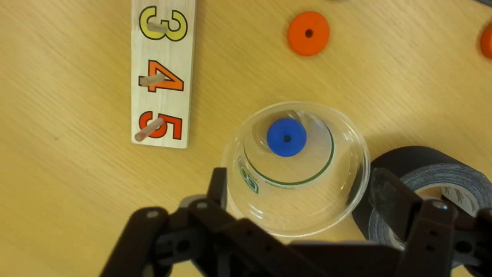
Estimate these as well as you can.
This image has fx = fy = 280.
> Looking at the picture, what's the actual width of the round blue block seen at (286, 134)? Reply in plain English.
The estimated width of the round blue block seen at (286, 134) is 3.8 cm.
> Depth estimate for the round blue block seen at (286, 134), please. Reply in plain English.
The round blue block seen at (286, 134) lies at roughly 26.9 cm from the camera.
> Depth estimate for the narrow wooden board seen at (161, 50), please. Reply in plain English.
Relative to the camera, the narrow wooden board seen at (161, 50) sits at a depth of 24.7 cm.
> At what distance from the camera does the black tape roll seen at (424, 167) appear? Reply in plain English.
From the lens, the black tape roll seen at (424, 167) is about 24.5 cm away.
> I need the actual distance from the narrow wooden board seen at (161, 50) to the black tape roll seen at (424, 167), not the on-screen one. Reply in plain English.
Measured point to point, the narrow wooden board seen at (161, 50) and the black tape roll seen at (424, 167) are 25.1 cm apart.
